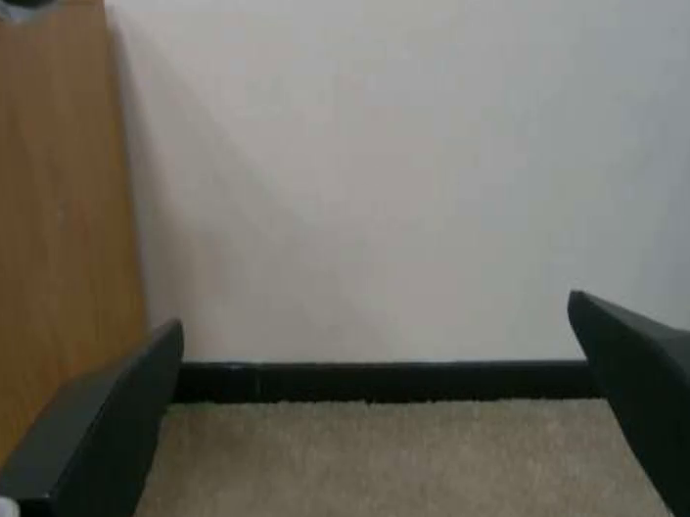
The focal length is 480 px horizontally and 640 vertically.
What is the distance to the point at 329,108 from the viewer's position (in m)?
0.594

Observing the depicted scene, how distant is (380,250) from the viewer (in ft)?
2.140

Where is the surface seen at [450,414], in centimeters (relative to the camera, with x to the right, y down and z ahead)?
(15.6, 17.3, 70.0)

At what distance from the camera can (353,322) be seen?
685 millimetres

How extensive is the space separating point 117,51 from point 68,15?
3.96 inches

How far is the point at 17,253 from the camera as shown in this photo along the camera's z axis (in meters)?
0.392

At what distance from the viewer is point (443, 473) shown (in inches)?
24.34

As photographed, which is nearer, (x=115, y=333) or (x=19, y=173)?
(x=19, y=173)

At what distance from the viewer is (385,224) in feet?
2.105

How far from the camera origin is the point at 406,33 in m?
0.570

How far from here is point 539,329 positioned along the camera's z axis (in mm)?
695

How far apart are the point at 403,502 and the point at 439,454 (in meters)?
0.086

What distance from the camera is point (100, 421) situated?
0.273 ft

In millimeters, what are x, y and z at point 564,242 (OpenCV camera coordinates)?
(301, -17, 654)

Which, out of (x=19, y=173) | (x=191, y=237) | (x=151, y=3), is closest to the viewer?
(x=19, y=173)

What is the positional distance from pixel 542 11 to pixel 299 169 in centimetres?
32.6

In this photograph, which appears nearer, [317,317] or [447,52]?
[447,52]

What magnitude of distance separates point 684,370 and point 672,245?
0.692m

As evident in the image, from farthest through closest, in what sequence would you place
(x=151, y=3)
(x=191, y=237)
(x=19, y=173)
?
(x=191, y=237) → (x=151, y=3) → (x=19, y=173)

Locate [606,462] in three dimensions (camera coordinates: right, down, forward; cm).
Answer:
(35.4, 20.7, 63.8)

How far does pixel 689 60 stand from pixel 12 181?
0.734 m

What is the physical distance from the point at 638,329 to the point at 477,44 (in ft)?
1.729
